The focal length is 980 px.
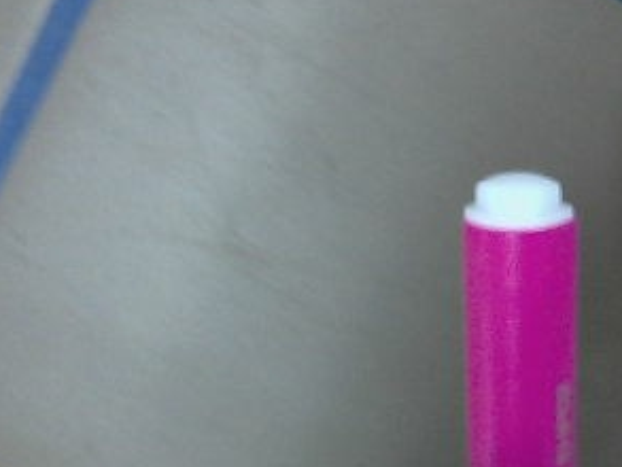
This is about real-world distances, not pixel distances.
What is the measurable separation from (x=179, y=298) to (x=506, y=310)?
0.612ft

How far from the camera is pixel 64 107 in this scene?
0.302 meters

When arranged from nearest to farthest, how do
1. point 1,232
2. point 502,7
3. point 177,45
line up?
point 502,7
point 177,45
point 1,232

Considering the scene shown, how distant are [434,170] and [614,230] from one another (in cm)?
5.6

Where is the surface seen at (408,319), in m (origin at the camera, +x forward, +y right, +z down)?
(0.301, 0.030, 0.026)

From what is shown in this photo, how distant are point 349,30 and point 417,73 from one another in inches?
0.89

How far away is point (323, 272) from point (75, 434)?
10.0 cm

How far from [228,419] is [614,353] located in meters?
0.124

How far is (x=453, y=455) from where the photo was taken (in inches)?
12.22

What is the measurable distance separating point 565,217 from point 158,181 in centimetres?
18.4

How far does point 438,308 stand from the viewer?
29.8 cm

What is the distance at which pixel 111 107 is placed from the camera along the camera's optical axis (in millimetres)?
299

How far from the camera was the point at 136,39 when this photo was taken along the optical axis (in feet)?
0.959

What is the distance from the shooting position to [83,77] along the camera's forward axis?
29.9 centimetres

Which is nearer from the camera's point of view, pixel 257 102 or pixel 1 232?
pixel 257 102

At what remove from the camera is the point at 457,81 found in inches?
10.94

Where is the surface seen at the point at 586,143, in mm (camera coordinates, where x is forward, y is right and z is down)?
(275, 79, -26)

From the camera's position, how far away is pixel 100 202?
30.9 cm

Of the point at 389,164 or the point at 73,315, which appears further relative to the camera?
the point at 73,315

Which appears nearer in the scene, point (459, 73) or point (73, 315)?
point (459, 73)

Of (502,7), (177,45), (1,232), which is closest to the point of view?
(502,7)

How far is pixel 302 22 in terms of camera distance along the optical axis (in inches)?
11.08

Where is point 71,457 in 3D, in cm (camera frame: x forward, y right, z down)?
(33.6, -7.7, 7.3)
